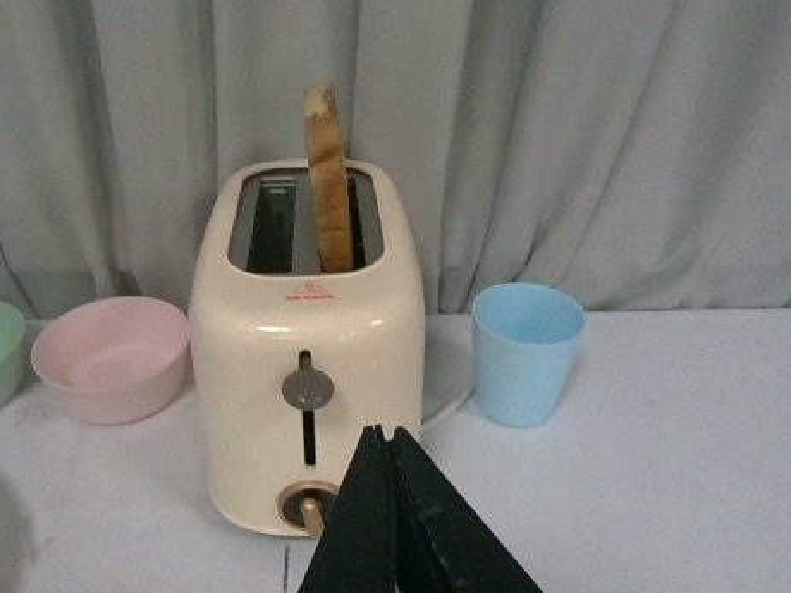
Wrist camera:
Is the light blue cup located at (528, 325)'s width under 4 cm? No
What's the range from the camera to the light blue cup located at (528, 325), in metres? 0.51 m
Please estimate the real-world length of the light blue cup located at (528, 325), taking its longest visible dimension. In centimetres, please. 10 cm
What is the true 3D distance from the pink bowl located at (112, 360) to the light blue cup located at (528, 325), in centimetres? 33 cm
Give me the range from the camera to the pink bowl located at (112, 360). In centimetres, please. 57 cm
